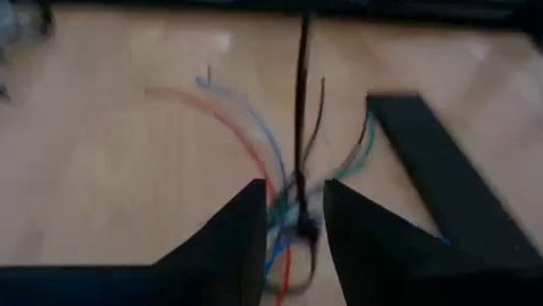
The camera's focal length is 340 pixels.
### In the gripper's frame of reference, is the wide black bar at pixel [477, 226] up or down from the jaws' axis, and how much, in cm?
In the gripper frame, the vertical correction needed to align with the wide black bar at pixel [477, 226] is 6.8 cm down.

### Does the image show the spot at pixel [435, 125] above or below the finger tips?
In the image, the spot at pixel [435, 125] is above the finger tips.

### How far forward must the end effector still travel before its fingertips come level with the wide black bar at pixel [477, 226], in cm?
Approx. 8.0 cm.

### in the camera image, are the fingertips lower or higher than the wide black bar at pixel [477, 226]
The fingertips are higher in the camera image.

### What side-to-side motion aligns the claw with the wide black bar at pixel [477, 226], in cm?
For the wide black bar at pixel [477, 226]: 11.8 cm to the right.

